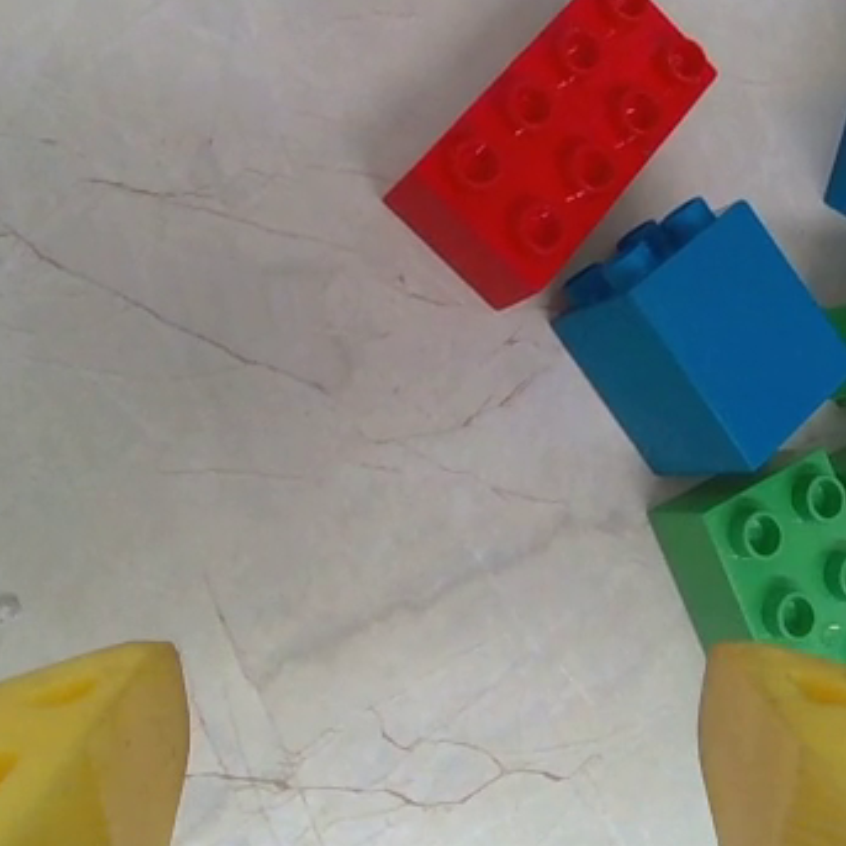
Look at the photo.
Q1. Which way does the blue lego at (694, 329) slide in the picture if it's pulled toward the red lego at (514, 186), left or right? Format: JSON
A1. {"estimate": "left"}

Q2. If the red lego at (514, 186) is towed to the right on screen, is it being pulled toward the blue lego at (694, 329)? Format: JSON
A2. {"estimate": "yes"}

